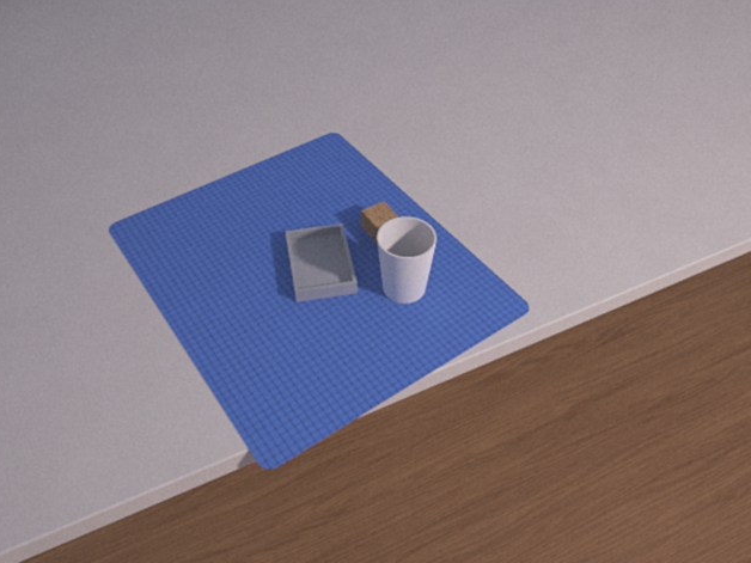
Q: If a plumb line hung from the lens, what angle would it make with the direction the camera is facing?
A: roughly 42°
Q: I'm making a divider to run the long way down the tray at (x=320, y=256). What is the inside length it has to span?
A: roughly 93 millimetres
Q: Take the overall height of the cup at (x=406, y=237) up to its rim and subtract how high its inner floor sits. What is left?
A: roughly 79 millimetres
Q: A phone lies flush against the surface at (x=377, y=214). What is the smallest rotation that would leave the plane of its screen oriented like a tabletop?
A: roughly 1°
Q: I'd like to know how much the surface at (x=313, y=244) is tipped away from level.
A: roughly 1°
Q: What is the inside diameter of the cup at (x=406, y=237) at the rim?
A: roughly 61 millimetres
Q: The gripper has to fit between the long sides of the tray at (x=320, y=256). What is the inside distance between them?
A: roughly 64 millimetres
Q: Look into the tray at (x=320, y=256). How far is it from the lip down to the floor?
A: roughly 13 millimetres
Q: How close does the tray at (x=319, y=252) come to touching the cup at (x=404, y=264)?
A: roughly 29 millimetres
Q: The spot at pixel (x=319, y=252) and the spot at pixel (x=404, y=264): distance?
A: roughly 147 millimetres
